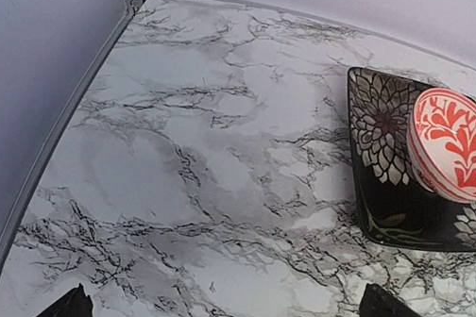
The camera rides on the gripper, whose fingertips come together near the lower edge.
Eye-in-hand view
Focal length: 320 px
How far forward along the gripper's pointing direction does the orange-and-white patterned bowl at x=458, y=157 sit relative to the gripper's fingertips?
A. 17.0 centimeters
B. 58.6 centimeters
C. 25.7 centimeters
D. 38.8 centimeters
A.
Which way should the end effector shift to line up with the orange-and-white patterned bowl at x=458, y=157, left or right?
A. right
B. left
A.
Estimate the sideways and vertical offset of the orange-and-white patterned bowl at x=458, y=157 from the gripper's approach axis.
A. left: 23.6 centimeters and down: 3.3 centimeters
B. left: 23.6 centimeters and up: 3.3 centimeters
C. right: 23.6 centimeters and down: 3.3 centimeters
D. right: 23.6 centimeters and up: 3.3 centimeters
C.
